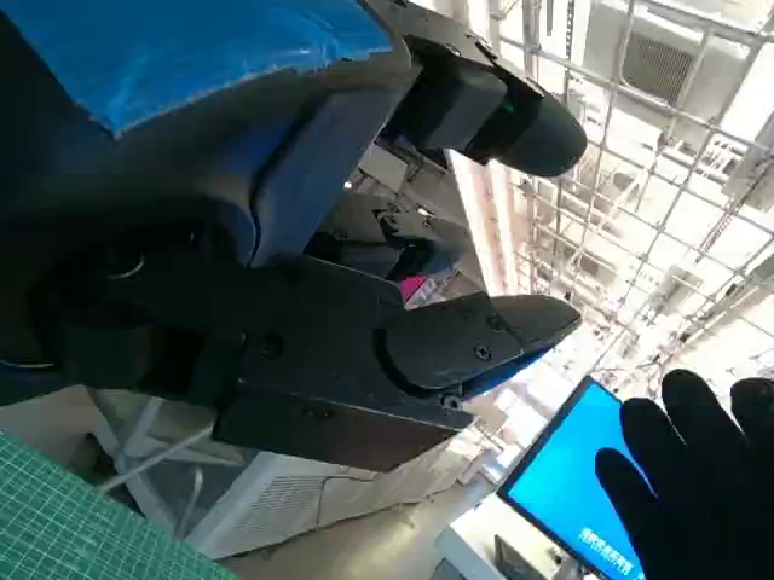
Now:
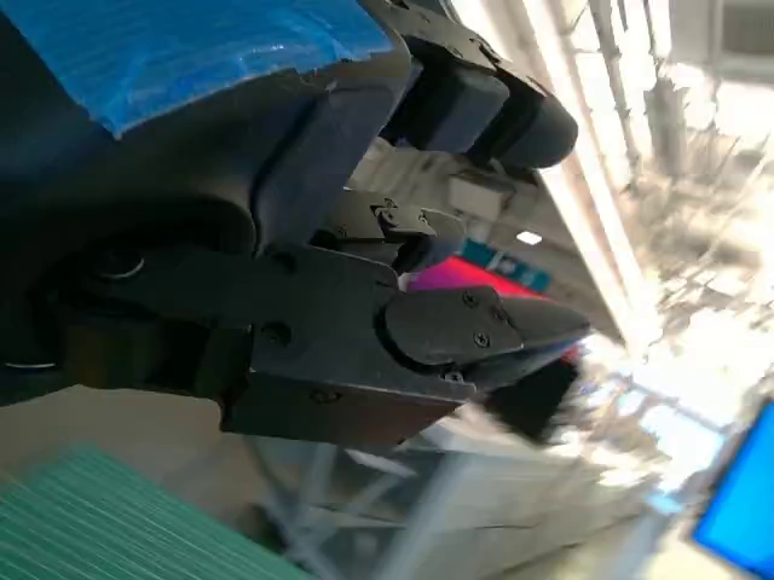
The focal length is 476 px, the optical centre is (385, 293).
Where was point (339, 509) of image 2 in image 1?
[175, 442]
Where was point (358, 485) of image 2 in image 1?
[200, 420]
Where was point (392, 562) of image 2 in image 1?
[227, 501]
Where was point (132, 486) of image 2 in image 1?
out of view
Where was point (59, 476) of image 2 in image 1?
out of view
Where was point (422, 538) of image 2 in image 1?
[261, 480]
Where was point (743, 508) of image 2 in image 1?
[547, 471]
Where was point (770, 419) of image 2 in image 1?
[585, 398]
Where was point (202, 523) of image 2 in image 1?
out of view
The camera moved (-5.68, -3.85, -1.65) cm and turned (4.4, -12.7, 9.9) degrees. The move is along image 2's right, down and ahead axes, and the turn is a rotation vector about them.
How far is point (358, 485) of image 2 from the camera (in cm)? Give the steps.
In image 1: (200, 420)
Lens distortion: small
Corrected for the turn = (200, 420) rotated by (-4.4, 12.7, -9.9) degrees = (336, 472)
Shift in x = 336 - 358 = -22 px
Pixels from centre = 336 - 385 = -49 px
Depth = (focal length · move right - pixels from centre · move ahead) / shift = (476 · (-5.68) - (-49) · (-1.65)) / (-22) = (-2703.68 - 80.85) / (-22) = -2784.53 / (-22) = 126.6 cm
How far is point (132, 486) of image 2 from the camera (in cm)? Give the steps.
In image 1: out of view, so can't triangulate
Depth ≈ 40.0 cm
